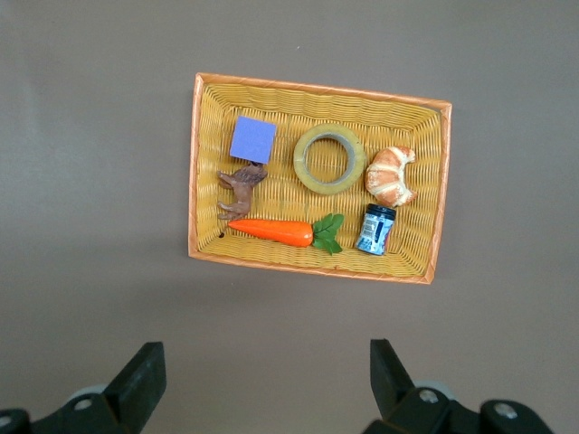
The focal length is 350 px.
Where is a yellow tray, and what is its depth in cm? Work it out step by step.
Location: (384, 119)
Endpoints: (191, 166), (445, 193)
Apparent span = √((445 - 191)² + (193 - 166)²) = 255 px
Actual span ≈ 39.3 cm
Distance from the camera = focal length · actual span / apparent span = 350 · 39.3 / 255 = 53.9 cm
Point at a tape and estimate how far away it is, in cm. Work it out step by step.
Location: (335, 131)
Endpoints: (297, 174), (359, 143)
Apparent span = √((359 - 297)² + (174 - 143)²) = 69 px
Actual span ≈ 10.9 cm
Distance from the camera = focal length · actual span / apparent span = 350 · 10.9 / 69 = 55.3 cm
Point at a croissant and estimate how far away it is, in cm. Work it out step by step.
Location: (384, 174)
Endpoints: (389, 147), (391, 206)
Apparent span = √((391 - 389)² + (206 - 147)²) = 59 px
Actual span ≈ 9.4 cm
Distance from the camera = focal length · actual span / apparent span = 350 · 9.4 / 59 = 55.8 cm
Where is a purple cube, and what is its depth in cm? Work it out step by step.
Location: (251, 144)
Endpoints: (248, 159), (257, 120)
Apparent span = √((257 - 248)² + (159 - 120)²) = 40 px
Actual span ≈ 5.9 cm
Distance from the camera = focal length · actual span / apparent span = 350 · 5.9 / 40 = 51.6 cm
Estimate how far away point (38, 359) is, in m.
0.618
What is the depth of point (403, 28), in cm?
58.0
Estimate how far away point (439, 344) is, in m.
0.624
